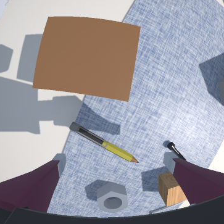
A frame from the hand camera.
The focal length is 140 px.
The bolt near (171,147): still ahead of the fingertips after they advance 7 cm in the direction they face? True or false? false
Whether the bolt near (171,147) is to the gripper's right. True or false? true
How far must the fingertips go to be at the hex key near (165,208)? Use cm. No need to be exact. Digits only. 16
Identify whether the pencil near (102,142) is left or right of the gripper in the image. left
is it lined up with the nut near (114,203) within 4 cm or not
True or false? false
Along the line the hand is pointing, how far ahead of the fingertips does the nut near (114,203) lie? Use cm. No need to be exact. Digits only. 4
